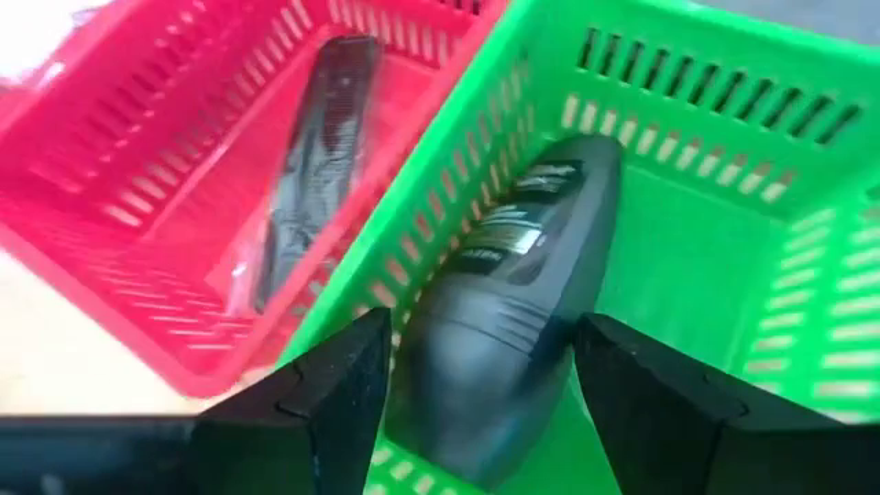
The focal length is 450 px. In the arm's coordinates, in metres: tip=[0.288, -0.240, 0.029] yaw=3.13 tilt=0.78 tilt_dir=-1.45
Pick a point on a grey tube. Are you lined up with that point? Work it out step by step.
Grey tube: at (509, 310)
Spot straight below the gripper: (483, 324)
Gap right in the picture ≈ 0.006 m
Gap up in the picture ≈ 0.001 m
Picture right, in the arm's axes = (cos(yaw), sin(yaw)) = (cos(3.13), sin(3.13)) = (-1.000, 0.012)
Picture up, in the arm's axes = (-sin(yaw), cos(yaw)) = (-0.012, -1.000)
Move = gap right × picture right + gap up × picture up = 0.006 × (-1.000, 0.012) + 0.001 × (-0.012, -1.000) = (-0.006, -0.001) m
New position = tip + move = (0.288, -0.240) + (-0.006, -0.001) = (0.282, -0.241) m
Length of the move = √((-0.006)² + (-0.001)²) = 0.006 m
Lined up (within 0.02 m)? 0.006 < 0.02, so yes
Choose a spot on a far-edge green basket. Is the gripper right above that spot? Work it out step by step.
Far-edge green basket: at (715, 193)
Spot straight below the gripper: (483, 324)
Gap right in the picture ≈ 0.078 m
Gap up in the picture ≈ 0.051 m
Picture right, in the arm's axes = (cos(yaw), sin(yaw)) = (cos(3.13), sin(3.13)) = (-1.000, 0.012)
Picture up, in the arm's axes = (-sin(yaw), cos(yaw)) = (-0.012, -1.000)
Move = gap right × picture right + gap up × picture up = 0.078 × (-1.000, 0.012) + 0.051 × (-0.012, -1.000) = (-0.079, -0.050) m
New position = tip + move = (0.288, -0.240) + (-0.079, -0.050) = (0.209, -0.290) m
Length of the move = √((-0.079)² + (-0.050)²) = 0.093 m
Lined up (within 0.02 m)? 0.093 ≥ 0.02, so no
